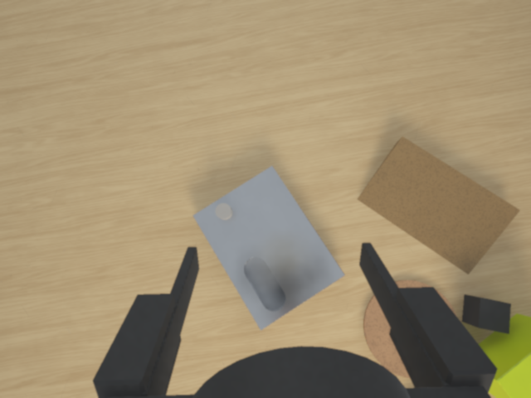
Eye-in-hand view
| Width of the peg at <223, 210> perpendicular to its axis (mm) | 17 |
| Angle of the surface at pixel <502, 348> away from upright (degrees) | 0 |
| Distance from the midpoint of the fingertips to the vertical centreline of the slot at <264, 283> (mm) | 34 |
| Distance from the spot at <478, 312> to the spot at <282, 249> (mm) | 201 |
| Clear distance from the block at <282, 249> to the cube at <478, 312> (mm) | 130 |
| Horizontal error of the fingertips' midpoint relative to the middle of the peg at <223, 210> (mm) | 76 |
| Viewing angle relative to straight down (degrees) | 10 |
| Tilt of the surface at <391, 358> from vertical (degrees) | 90 |
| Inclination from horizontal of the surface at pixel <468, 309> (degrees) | 90 |
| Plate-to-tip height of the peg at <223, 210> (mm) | 12 |
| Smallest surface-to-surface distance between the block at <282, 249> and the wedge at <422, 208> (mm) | 62 |
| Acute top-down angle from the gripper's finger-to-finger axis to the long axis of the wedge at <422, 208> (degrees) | 37 |
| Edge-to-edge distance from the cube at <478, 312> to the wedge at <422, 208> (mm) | 21 |
